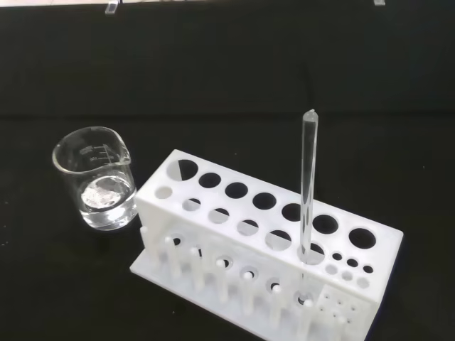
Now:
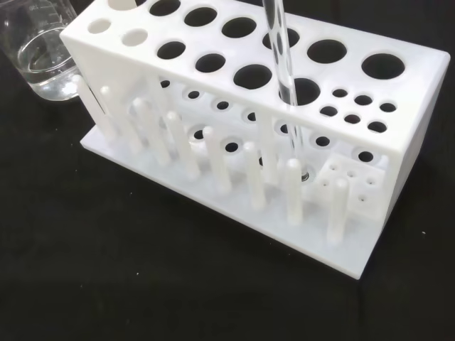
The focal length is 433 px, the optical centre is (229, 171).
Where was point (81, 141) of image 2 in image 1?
[130, 267]
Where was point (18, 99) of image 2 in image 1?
[72, 228]
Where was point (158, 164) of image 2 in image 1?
[194, 288]
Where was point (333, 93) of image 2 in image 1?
[333, 256]
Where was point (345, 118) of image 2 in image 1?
[342, 276]
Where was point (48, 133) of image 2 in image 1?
[101, 259]
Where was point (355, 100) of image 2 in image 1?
[347, 262]
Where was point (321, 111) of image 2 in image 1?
[326, 270]
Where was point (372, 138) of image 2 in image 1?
[360, 292]
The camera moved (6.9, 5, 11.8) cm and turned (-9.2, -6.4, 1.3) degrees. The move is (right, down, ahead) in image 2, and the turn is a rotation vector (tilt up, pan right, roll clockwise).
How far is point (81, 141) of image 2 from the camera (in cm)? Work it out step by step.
In image 1: (130, 267)
Lens distortion: small
Without the rotation = (130, 267) rotated by (9.2, 6.4, -1.3) degrees = (183, 196)
Disparity in x = 183 - 81 = 102 px
Pixels from centre = 183 - 229 = -46 px
Depth = (focal length * move right - pixels from centre * move ahead) / disparity = (433 * 6.9 - (-46) * 11.8) / 102 = (2987.7 - (-542.8)) / 102 = 3530.5 / 102 = 34.6 cm
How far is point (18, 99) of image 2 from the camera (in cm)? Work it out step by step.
In image 1: (72, 228)
Lens distortion: small
Without the rotation = (72, 228) rotated by (9.2, 6.4, -1.3) degrees = (126, 160)
Disparity in x = 126 - 18 = 108 px
Pixels from centre = 126 - 229 = -103 px
Depth = (focal length * move right - pixels from centre * move ahead) / disparity = (433 * 6.9 - (-103) * 11.8) / 108 = (2987.7 - (-1215.4)) / 108 = 4203.1 / 108 = 38.9 cm
